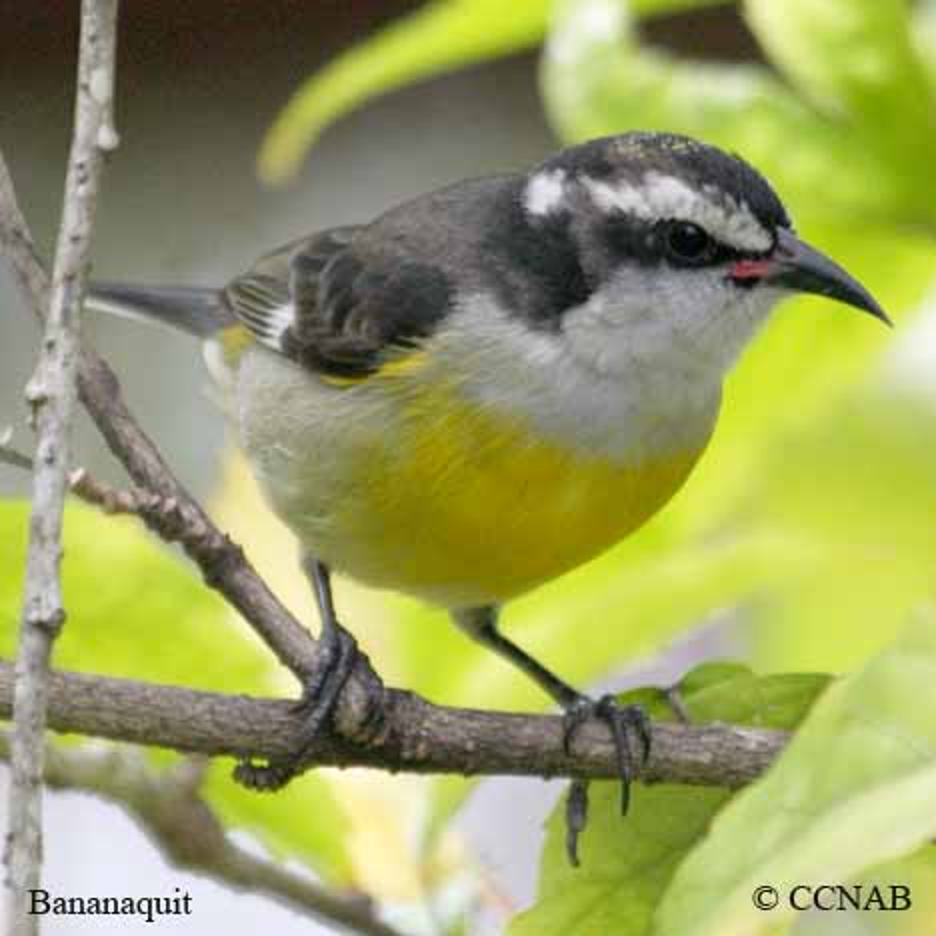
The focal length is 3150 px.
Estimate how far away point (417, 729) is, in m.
0.25
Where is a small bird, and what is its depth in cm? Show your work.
Pixel: (499, 379)
Edge pixels: (277, 511), (781, 211)
Size in pixels = √((781 − 277)² + (511 − 211)²) = 587 px
Real size ≈ 5.6 cm
Depth = focal length × real size / size in pixels = 3150 × 5.6 / 587 = 30.1 cm
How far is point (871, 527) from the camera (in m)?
0.27
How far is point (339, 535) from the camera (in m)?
0.31
